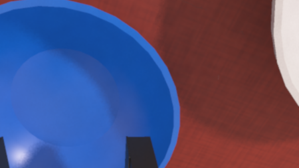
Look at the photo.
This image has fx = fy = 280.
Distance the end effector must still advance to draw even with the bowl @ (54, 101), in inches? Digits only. 2.2
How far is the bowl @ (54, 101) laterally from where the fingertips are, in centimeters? 1.4 left
